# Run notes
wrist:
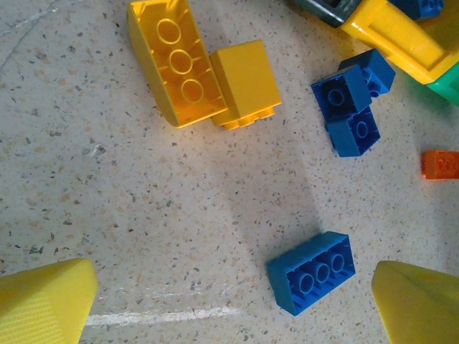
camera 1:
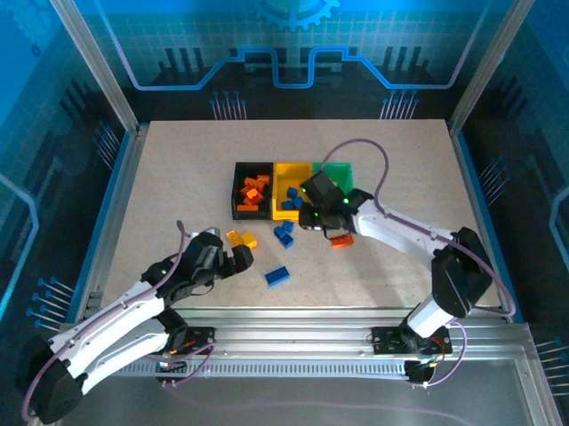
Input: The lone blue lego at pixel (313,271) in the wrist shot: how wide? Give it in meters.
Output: 0.039 meters
